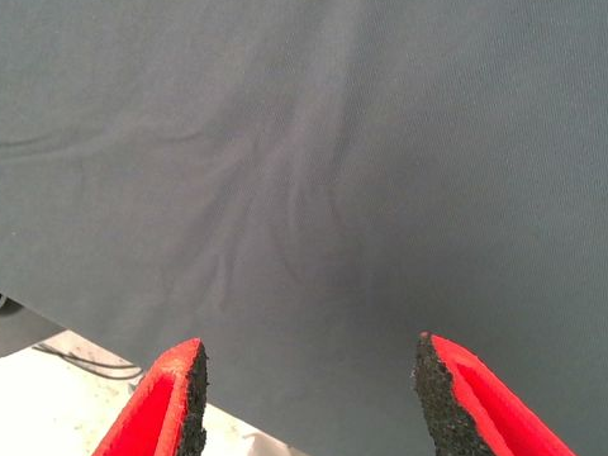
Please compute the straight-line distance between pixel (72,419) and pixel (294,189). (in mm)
1404
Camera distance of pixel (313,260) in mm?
257
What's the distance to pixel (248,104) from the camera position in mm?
226
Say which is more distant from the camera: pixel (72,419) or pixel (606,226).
pixel (72,419)
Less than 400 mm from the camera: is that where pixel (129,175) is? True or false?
true
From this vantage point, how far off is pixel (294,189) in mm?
242
